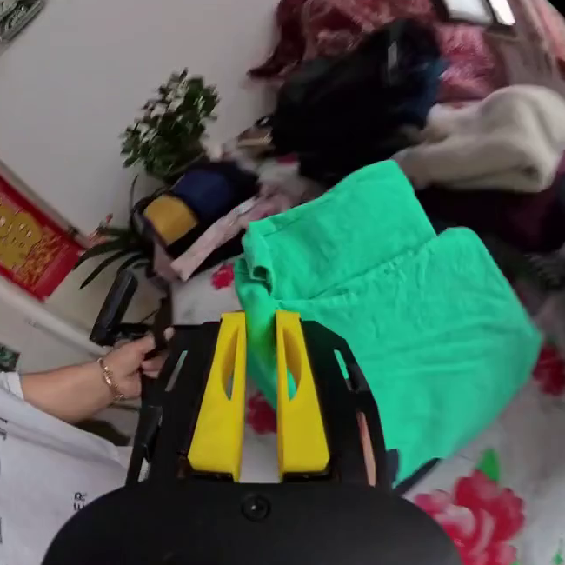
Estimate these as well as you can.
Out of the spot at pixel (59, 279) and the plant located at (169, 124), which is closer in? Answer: the plant located at (169, 124)
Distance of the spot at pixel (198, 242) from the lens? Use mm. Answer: 524 millimeters
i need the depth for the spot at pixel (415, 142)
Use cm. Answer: 37.8 centimeters
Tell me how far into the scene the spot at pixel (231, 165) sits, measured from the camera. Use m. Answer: 0.539 meters
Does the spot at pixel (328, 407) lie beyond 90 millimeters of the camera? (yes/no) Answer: no
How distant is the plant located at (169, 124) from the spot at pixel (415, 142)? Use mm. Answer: 753 millimeters
